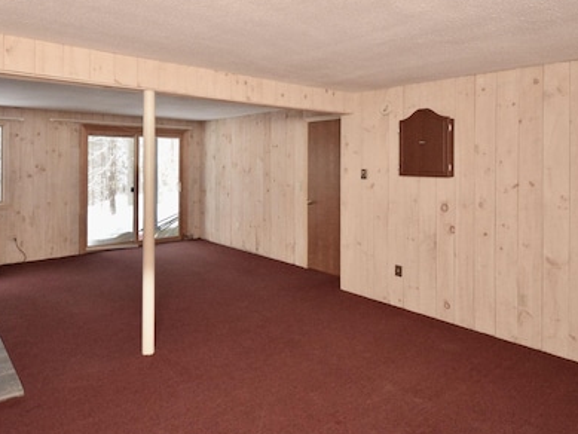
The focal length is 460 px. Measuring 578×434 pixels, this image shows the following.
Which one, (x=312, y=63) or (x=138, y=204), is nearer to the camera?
(x=312, y=63)

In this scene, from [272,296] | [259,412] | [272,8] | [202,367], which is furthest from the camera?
[272,296]

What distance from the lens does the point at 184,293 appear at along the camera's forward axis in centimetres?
519

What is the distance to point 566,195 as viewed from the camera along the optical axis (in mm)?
3652

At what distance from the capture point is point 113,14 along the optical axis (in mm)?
2320

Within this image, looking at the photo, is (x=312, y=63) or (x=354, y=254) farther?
(x=354, y=254)

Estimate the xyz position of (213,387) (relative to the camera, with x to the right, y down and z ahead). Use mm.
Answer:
(-510, 1125, 3036)

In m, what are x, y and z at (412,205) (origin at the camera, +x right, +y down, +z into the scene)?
(1.23, -0.12, 4.70)

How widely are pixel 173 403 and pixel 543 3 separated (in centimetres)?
298

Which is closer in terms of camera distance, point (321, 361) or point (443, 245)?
point (321, 361)

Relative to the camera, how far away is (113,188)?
7.63m

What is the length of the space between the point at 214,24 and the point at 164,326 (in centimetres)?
272

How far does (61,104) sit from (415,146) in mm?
4753

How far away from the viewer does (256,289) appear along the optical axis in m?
5.48

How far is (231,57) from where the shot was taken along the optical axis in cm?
329

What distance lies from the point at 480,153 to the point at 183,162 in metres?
5.79

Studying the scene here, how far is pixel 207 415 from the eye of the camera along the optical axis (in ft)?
8.85

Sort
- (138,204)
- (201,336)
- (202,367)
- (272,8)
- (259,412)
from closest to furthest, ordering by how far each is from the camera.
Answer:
(272,8) < (259,412) < (202,367) < (201,336) < (138,204)

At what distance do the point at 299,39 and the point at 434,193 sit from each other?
7.56ft

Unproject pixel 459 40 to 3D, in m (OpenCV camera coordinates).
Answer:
(1.08, -1.12, 2.96)

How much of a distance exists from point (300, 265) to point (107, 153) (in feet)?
12.4

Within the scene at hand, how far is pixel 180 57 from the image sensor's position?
3277mm

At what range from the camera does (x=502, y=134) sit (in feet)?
13.1
